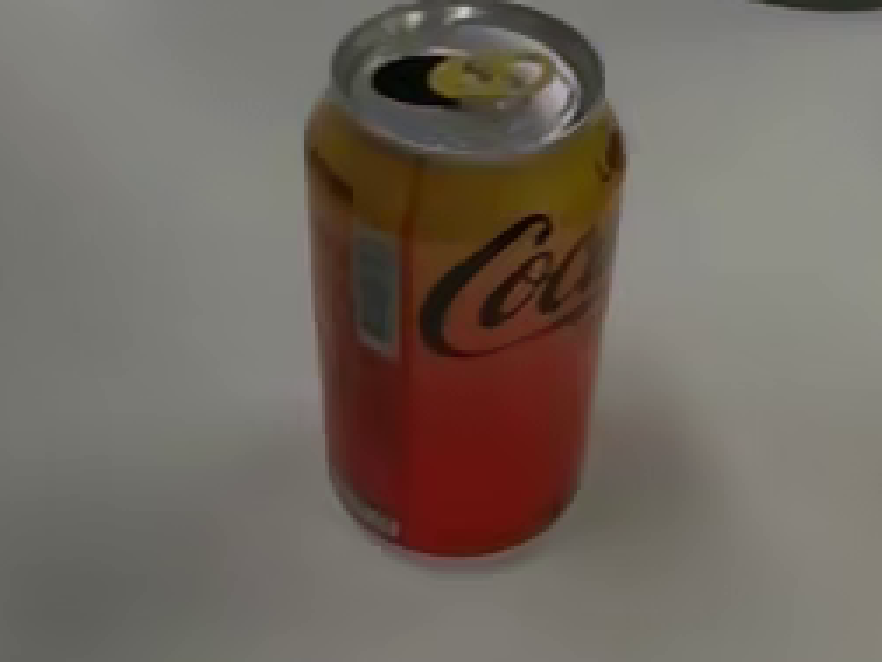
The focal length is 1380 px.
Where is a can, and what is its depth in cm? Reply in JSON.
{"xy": [463, 204], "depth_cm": 25.7}
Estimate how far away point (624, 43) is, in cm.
51.0
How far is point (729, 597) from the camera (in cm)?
34.3
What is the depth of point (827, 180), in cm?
46.1
